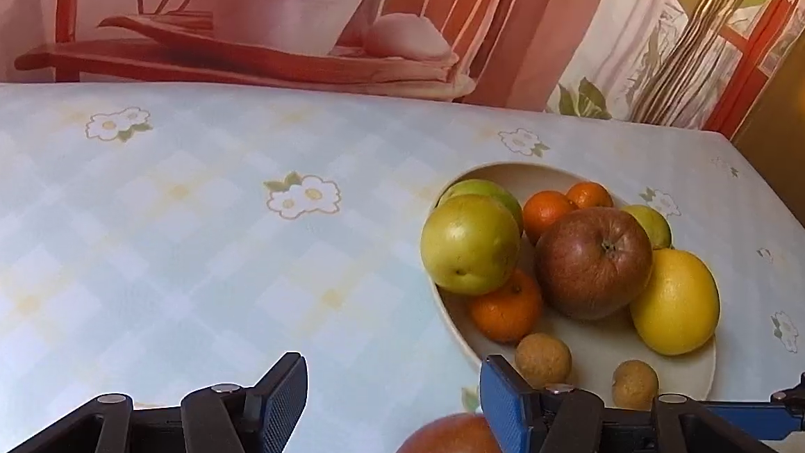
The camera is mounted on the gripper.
Horizontal move in the image needed to bring the green apple at pixel x=468, y=240 to the cream plate at pixel x=599, y=344: right.
The cream plate at pixel x=599, y=344 is the target; the vertical direction the green apple at pixel x=468, y=240 needs to travel in the image is down.
